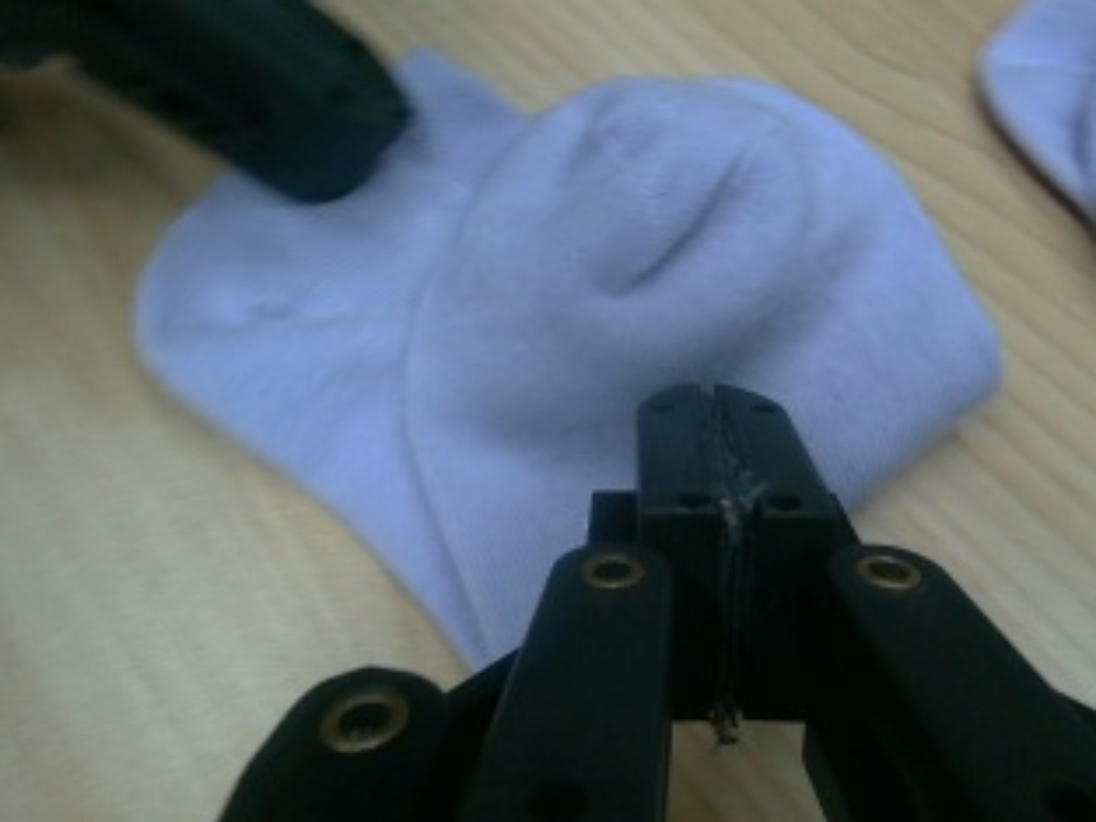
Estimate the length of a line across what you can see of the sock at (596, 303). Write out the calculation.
True span ≈ 9.0 cm
Edges: (317, 494), (850, 132)
Span in pixels = √((850 − 317)² + (494 − 132)²) = 644 px
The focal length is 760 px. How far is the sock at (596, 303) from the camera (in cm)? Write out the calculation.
Depth = focal length × true span ÷ span in pixels = 760 × 9.0 ÷ 644 = 10.6 cm
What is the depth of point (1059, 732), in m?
0.051
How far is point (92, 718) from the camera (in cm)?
9.9
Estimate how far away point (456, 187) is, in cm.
12.9
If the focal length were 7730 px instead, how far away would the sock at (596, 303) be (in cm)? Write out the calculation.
Depth = focal length × true span ÷ span in pixels = 7730 × 9.0 ÷ 644 = 108.0 cm
